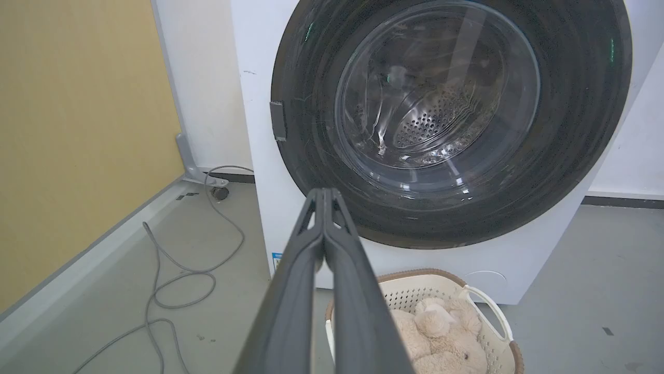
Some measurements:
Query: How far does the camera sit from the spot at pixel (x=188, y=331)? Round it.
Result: around 57 cm
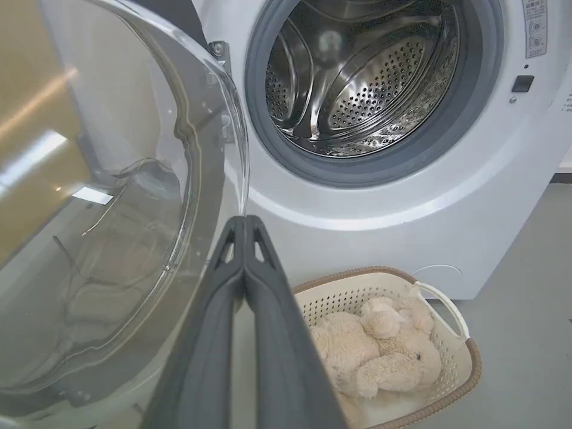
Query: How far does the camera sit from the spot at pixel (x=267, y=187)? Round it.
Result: around 50 cm
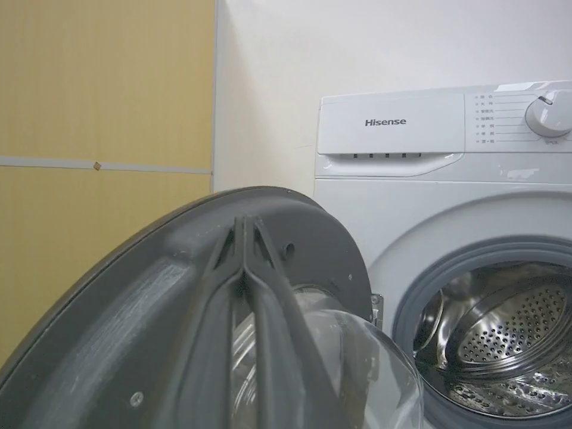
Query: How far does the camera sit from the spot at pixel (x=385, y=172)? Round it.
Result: around 43 cm
